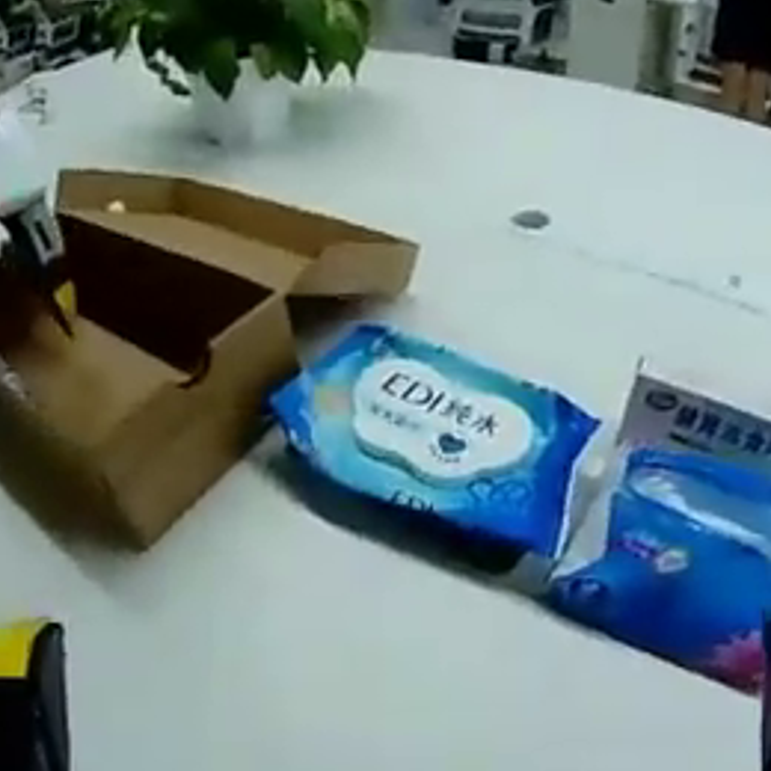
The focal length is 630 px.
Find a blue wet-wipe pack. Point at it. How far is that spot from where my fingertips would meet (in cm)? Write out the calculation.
Where the fingertips would meet: pixel (463, 612), depth ≈ 12.8 cm
Blue wet-wipe pack: pixel (434, 434), depth ≈ 34.7 cm
Ahead = object depth − fingertip depth = 34.7 − 12.8 = 21.9 cm
Right of the fingertips ≈ 0.1 cm
Down from the fingertips ≈ -1.2 cm
Total distance = √(ahead² + right² + down²) = √(21.9² + 0.1² + (-1.2)²) = 21.9 cm
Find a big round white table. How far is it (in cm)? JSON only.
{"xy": [440, 695], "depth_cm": 26.7}
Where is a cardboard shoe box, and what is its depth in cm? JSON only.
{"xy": [158, 354], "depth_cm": 46.6}
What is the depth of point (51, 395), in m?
0.430
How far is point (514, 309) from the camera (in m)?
0.502
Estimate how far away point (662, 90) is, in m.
3.031
